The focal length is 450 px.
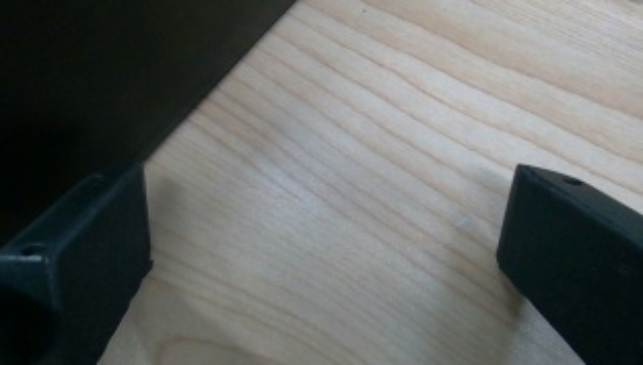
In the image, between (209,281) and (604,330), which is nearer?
(604,330)

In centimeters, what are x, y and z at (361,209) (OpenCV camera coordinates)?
(0.9, 0.6, 10.8)

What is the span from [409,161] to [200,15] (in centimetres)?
6.1

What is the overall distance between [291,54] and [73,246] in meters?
0.09

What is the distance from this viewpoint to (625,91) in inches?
5.11

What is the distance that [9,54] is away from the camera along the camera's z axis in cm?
6.0

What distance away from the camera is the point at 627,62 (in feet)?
0.44

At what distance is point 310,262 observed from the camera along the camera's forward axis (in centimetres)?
10.2

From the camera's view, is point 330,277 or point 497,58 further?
point 497,58

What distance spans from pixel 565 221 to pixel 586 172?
4.9cm

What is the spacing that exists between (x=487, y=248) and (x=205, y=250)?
2.54 inches

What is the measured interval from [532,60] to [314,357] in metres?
0.10

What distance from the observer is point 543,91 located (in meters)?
0.13

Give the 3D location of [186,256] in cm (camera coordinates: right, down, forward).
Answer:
(-3.1, 1.7, 10.0)

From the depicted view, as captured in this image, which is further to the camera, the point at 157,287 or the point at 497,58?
the point at 497,58

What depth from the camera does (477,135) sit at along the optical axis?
12.0 centimetres

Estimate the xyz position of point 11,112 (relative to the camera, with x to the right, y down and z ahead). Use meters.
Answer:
(-0.049, -0.011, 0.065)

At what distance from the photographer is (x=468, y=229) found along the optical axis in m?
0.11

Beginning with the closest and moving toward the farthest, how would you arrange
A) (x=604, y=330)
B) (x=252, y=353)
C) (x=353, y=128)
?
(x=604, y=330) → (x=252, y=353) → (x=353, y=128)

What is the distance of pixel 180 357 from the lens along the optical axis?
9.1cm

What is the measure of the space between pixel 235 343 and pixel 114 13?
6.8cm

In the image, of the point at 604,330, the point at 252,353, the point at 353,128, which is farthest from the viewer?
the point at 353,128

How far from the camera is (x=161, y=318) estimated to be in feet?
0.31
